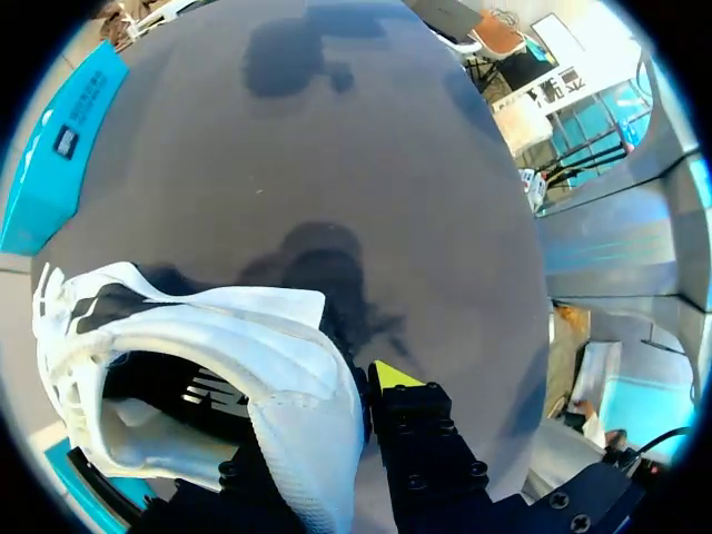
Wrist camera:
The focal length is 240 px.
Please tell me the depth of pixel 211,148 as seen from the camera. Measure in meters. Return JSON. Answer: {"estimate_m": 0.19}
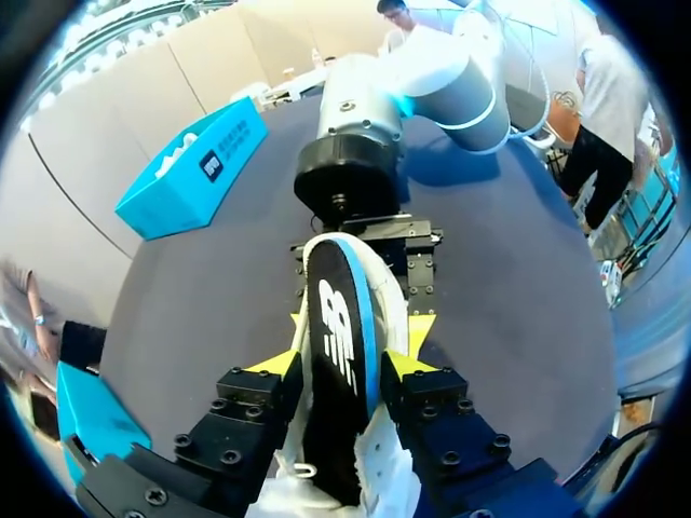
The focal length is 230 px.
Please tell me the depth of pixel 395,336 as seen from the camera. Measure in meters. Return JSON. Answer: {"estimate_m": 0.12}
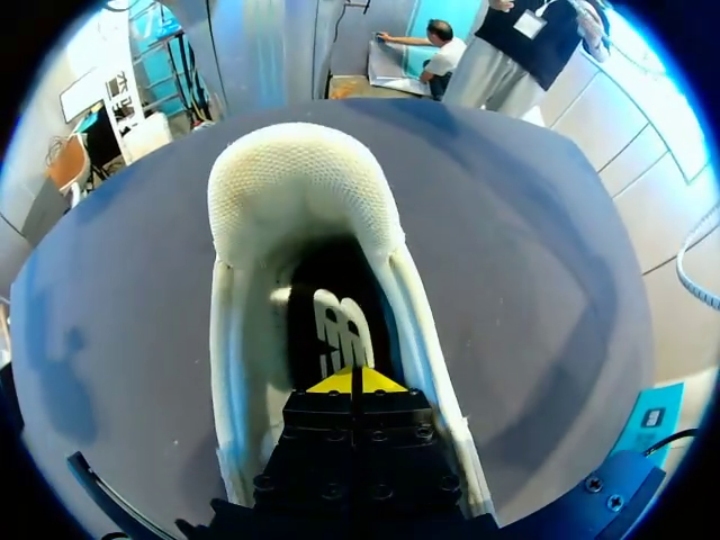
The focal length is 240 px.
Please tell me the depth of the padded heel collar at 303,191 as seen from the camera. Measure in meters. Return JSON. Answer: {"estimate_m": 0.05}
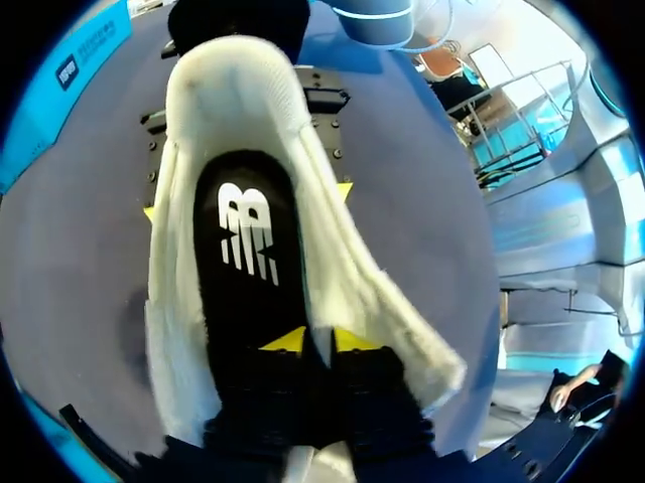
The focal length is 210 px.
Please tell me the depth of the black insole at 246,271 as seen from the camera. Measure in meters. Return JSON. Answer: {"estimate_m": 0.11}
